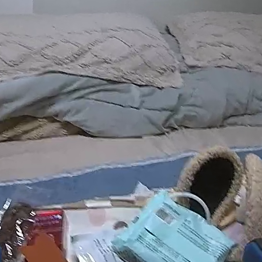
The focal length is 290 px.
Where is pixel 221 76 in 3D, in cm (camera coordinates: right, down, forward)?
(25.5, -15.7, 78.3)

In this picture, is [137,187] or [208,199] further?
[137,187]

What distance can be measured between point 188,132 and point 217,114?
9.9 centimetres

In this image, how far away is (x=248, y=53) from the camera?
83.2 centimetres

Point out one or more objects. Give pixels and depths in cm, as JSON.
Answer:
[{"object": "red box", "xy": [50, 220], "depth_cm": 39.4}, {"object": "teal packet", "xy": [173, 246], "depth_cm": 33.8}, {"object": "grey-blue duvet", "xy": [123, 105], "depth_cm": 71.0}]

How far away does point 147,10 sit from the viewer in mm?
1103

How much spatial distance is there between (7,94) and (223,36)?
2.137 ft

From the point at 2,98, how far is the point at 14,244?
0.390 meters

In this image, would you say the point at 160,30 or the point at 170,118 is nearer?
the point at 170,118

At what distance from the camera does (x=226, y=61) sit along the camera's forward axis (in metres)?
0.810

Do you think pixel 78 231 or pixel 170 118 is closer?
pixel 78 231

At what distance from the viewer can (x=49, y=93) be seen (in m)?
0.669

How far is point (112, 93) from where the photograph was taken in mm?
711

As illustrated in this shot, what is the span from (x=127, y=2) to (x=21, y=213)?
936 mm

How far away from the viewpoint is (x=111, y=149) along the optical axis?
0.653 meters

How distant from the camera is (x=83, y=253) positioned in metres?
0.347

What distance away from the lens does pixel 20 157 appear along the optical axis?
24.25 inches

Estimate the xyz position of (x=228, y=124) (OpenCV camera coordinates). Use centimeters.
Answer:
(27.0, -2.0, 77.9)
